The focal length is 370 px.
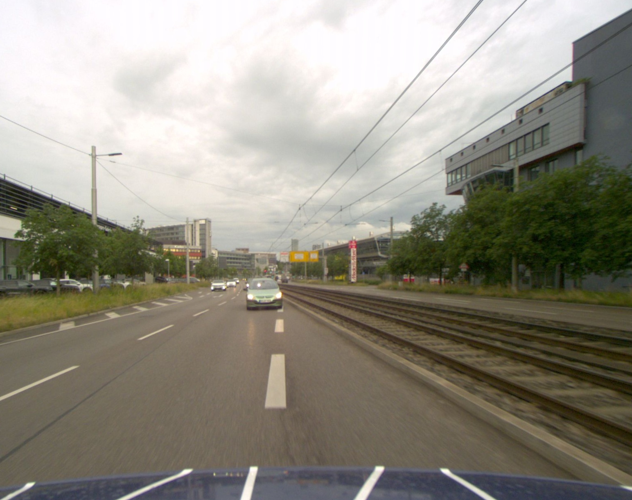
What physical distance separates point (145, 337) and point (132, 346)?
4.56 feet

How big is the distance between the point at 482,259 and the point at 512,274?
5415 mm

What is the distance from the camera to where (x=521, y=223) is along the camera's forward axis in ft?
102

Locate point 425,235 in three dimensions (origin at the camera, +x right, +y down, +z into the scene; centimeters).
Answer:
(1250, -153, 4773)

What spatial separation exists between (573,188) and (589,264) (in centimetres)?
528

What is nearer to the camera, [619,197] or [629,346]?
[629,346]

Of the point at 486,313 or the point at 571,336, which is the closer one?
the point at 571,336

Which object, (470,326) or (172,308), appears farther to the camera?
(172,308)

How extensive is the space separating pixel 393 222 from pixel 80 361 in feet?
195

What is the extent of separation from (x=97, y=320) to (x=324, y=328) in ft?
35.0

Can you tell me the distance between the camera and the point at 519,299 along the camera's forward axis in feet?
94.8

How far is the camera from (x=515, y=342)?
9704 millimetres

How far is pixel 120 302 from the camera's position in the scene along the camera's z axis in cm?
2113

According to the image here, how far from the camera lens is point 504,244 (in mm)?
31304

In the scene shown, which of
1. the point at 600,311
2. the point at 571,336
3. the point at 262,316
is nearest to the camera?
the point at 571,336

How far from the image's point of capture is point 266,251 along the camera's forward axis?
6097cm

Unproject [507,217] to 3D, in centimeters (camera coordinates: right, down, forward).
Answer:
(1507, -244, 3379)

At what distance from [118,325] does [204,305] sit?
895 cm

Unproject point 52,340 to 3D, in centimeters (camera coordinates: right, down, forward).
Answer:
(-777, 265, 964)

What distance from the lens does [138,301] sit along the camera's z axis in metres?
23.9

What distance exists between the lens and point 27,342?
9344 millimetres

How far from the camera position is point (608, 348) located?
936 centimetres

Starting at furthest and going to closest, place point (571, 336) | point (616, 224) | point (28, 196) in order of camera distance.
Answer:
point (28, 196) → point (616, 224) → point (571, 336)
